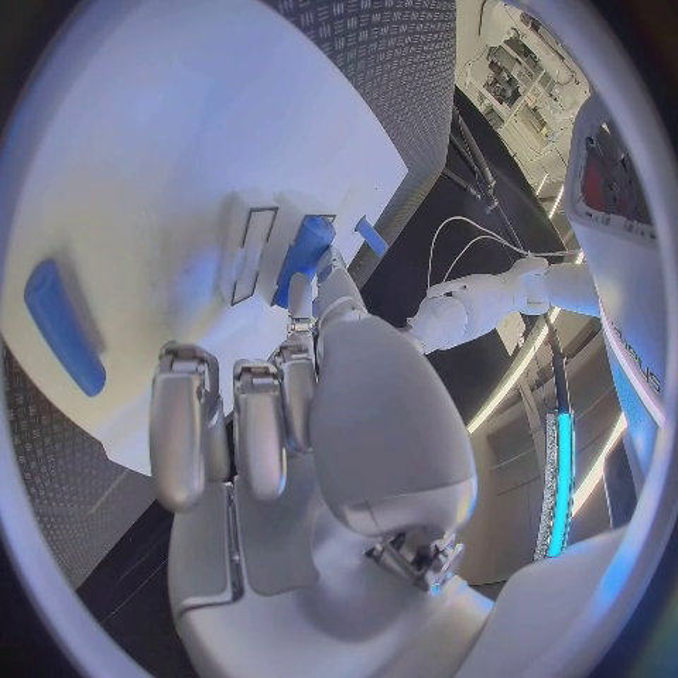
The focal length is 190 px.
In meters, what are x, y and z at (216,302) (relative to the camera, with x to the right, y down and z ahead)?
(-0.078, -0.019, 0.113)

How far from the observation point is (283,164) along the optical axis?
82 millimetres

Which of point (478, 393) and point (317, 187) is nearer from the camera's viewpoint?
point (317, 187)

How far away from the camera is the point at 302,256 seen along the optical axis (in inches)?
4.58

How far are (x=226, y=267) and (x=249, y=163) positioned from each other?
0.155ft

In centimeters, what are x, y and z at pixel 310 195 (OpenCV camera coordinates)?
(-1.6, -7.9, 11.7)

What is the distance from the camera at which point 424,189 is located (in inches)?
17.71

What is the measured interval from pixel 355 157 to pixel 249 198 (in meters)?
0.097

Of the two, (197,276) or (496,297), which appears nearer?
(197,276)

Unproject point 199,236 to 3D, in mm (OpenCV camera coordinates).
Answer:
(-62, -38, 71)

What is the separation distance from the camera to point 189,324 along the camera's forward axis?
100mm

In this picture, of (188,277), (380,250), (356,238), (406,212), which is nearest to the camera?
(188,277)

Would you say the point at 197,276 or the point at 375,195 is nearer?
the point at 197,276

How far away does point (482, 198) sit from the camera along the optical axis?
0.478m

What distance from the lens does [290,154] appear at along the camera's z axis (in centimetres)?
8.0

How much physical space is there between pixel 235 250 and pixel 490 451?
3592 mm

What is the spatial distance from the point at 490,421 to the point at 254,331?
3484mm

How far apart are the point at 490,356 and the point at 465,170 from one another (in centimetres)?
86.4

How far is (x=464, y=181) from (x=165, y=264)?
2.636 ft

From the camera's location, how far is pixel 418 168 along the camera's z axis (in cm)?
27.6

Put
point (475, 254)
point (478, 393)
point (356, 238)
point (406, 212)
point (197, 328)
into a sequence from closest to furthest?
point (197, 328)
point (356, 238)
point (406, 212)
point (475, 254)
point (478, 393)

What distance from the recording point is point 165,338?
3.44 inches

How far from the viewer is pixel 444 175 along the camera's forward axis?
0.518 metres
